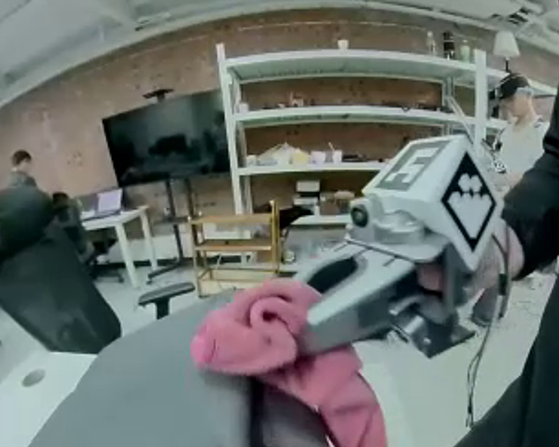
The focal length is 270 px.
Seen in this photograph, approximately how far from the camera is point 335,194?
2.89 meters

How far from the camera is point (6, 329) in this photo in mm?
1880

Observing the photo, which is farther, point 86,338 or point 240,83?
point 240,83

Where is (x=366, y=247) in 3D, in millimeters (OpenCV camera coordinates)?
(68, 17, 219)

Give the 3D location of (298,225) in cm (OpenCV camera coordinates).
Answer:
(20.6, 1.6, 306.2)

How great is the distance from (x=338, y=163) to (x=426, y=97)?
1.33 metres

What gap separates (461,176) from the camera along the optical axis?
0.17 m

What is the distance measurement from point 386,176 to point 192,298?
2.46m

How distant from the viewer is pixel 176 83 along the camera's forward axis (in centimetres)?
289.1

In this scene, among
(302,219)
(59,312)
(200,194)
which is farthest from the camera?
(200,194)

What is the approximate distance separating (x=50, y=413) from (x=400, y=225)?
0.59 metres

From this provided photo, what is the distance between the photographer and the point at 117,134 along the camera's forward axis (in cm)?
260.5

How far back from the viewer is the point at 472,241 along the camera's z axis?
0.17 metres

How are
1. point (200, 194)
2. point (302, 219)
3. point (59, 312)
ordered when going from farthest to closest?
point (200, 194)
point (302, 219)
point (59, 312)

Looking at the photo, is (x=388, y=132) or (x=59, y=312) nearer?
(x=59, y=312)

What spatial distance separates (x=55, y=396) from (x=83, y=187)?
3.58m

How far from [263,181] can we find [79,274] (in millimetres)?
2359

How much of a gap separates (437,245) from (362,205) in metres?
0.07

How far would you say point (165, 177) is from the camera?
8.914 feet

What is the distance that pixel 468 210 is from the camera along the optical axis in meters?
0.17

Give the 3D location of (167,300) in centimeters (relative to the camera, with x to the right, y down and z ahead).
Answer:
(-47.9, 31.0, 108.8)

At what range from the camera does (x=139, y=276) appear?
9.527 ft

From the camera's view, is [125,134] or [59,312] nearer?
[59,312]
